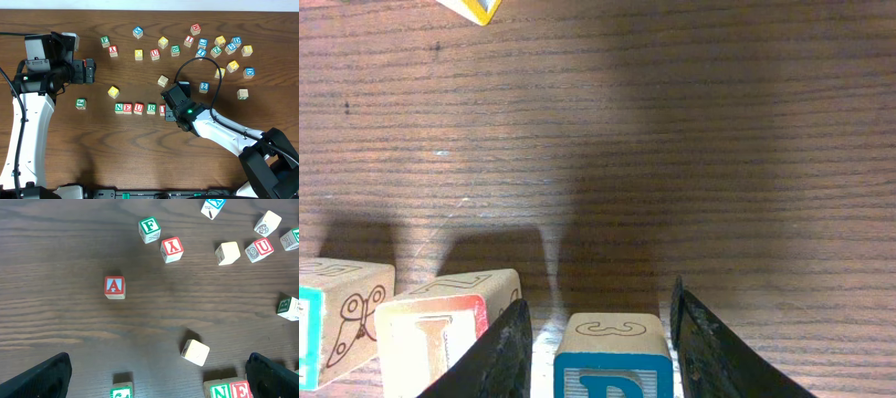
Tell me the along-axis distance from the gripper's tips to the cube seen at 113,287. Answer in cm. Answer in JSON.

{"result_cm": 19.3}

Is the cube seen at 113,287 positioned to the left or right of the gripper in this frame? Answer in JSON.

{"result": "left"}

